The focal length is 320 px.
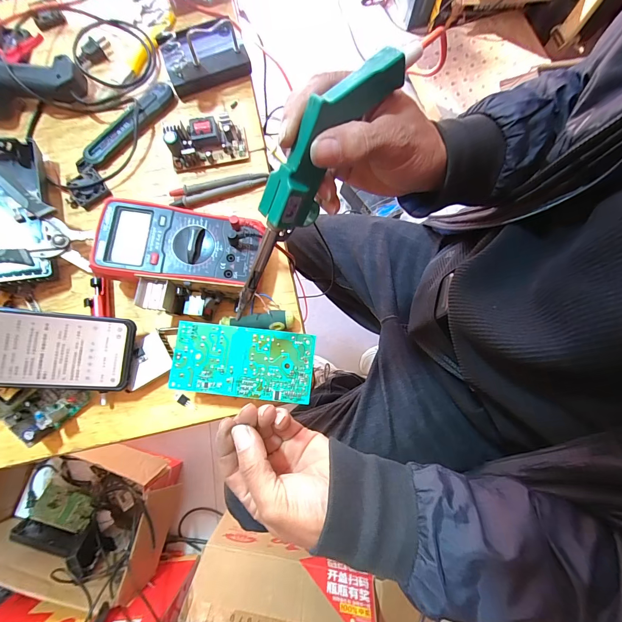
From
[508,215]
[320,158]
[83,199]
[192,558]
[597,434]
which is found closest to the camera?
[320,158]

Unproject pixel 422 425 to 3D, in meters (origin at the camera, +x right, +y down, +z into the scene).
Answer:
(0.151, 0.154, 0.428)

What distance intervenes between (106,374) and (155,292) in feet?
0.34

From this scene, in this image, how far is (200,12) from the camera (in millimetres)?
452

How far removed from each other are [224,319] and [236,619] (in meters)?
0.47

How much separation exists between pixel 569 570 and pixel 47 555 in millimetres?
982

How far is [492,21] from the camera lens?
3.292ft

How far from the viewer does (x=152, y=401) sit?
0.37 m

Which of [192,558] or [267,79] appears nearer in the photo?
[267,79]

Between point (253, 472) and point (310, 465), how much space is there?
5.9 centimetres

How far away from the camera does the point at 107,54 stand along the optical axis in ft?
1.46

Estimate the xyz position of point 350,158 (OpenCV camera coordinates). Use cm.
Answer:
(2.5, -9.9, 20.6)

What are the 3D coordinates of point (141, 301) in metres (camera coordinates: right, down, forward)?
(-0.179, -0.010, 0.336)

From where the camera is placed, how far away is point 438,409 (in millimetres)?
441

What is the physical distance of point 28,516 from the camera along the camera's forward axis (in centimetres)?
77.6

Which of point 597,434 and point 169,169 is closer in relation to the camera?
point 597,434

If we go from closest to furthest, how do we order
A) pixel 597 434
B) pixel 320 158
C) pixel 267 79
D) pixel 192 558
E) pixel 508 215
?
1. pixel 320 158
2. pixel 597 434
3. pixel 508 215
4. pixel 267 79
5. pixel 192 558

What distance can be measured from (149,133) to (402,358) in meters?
0.47

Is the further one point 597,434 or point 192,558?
point 192,558

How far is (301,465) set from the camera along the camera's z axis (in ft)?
0.92

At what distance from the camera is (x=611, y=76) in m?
0.21

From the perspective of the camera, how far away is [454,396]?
44.1cm

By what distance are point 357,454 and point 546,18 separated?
57.84 inches
